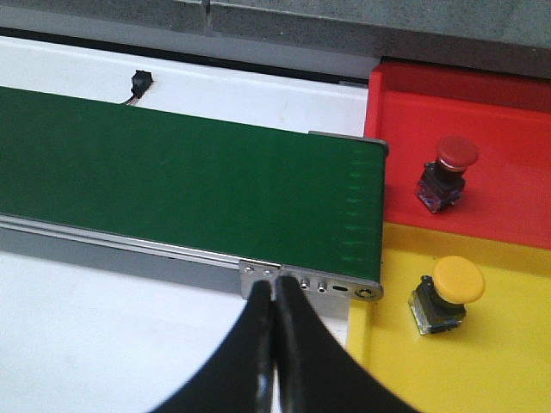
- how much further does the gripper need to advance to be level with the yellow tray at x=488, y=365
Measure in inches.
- 7.3 inches
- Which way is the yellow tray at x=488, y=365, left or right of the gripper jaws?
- right
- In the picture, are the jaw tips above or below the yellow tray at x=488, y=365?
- above
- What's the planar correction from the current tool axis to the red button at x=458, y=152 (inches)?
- 6.5 inches right; 1.1 inches down
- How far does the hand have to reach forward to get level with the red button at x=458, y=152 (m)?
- 0.285 meters
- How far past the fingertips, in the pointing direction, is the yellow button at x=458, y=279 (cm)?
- 17.9 centimeters
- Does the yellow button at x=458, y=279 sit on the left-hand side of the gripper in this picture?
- no
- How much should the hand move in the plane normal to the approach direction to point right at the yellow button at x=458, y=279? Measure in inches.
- 5.3 inches right; 3.9 inches down
